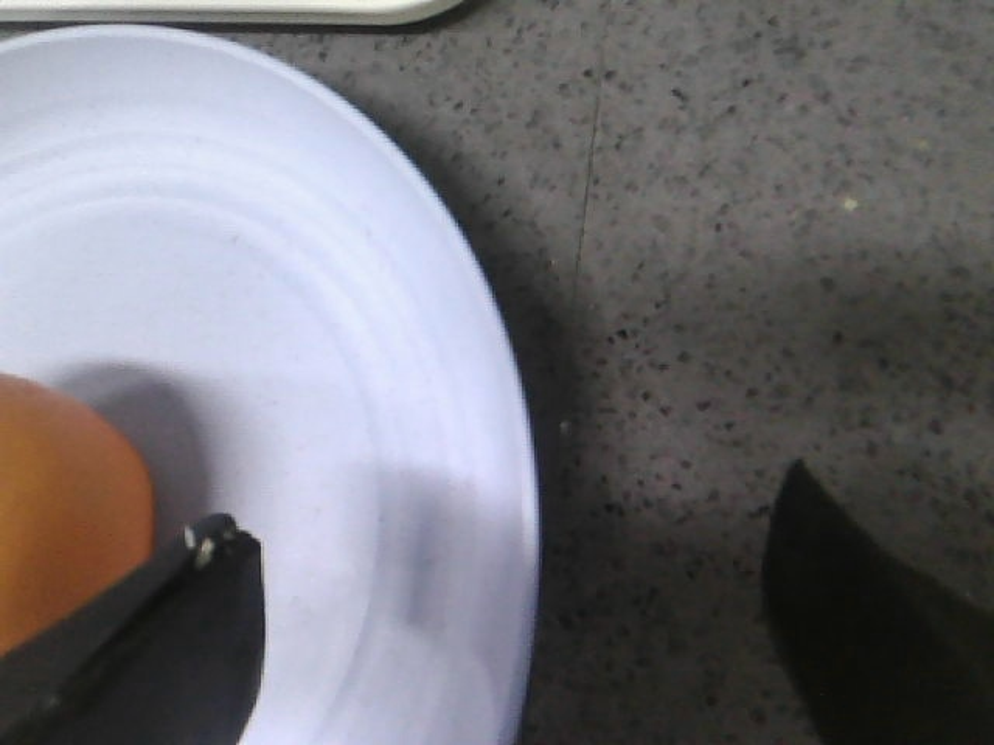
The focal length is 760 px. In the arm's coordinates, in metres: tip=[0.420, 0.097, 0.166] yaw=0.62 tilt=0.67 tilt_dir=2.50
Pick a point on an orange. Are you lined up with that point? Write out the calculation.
Orange: at (73, 480)
Spot straight below the gripper: (532, 564)
Offset right in the image ≈ -0.081 m
Offset up in the image ≈ 0.016 m
Image right, in the arm's axes = (cos(yaw), sin(yaw)) = (cos(0.62), sin(0.62)) = (0.814, 0.581)
Image up, in the arm's axes = (-sin(yaw), cos(yaw)) = (-0.581, 0.814)
Move = offset right · image right + offset up · image up = -0.081 · (0.814, 0.581) + 0.016 · (-0.581, 0.814) = (-0.075, -0.034) m
Target = tip + move = (0.420, 0.097) + (-0.075, -0.034) = (0.345, 0.063) m
Distance to move = √((-0.075)² + (-0.034)²) = 0.082 m
Lined up (within 0.02 m)? 0.082 ≥ 0.02, so no
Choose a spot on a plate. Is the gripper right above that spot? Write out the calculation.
Plate: at (233, 270)
Spot straight below the gripper: (532, 564)
Offset right in the image ≈ -0.075 m
Offset up in the image ≈ 0.070 m
Image right, in the arm's axes = (cos(yaw), sin(yaw)) = (cos(0.62), sin(0.62)) = (0.814, 0.581)
Image up, in the arm's axes = (-sin(yaw), cos(yaw)) = (-0.581, 0.814)
Move = offset right · image right + offset up · image up = -0.075 · (0.814, 0.581) + 0.070 · (-0.581, 0.814) = (-0.102, 0.013) m
Target = tip + move = (0.420, 0.097) + (-0.102, 0.013) = (0.318, 0.110) m
Distance to move = √((-0.102)² + 0.013²) = 0.103 m
Lined up (within 0.02 m)? 0.103 ≥ 0.02, so no
